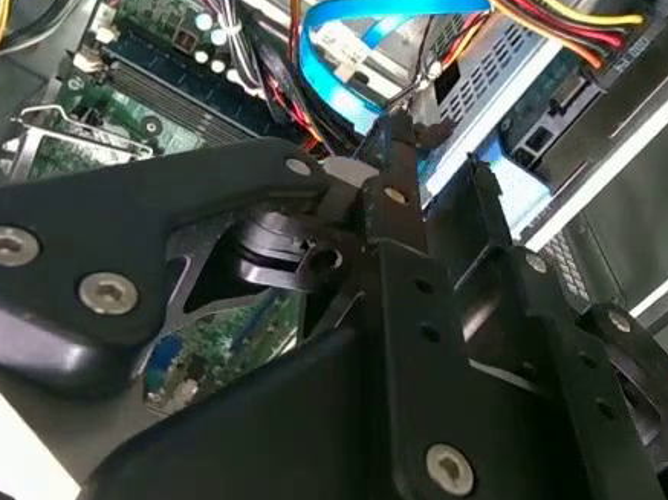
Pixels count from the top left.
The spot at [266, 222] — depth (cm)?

around 10.2 centimetres

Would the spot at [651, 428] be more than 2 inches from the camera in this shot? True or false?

true

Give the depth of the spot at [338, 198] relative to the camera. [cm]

around 11.5 centimetres

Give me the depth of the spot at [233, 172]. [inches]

around 4.0 inches

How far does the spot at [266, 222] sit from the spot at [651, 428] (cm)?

around 7.3 centimetres

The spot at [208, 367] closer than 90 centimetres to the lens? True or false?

true

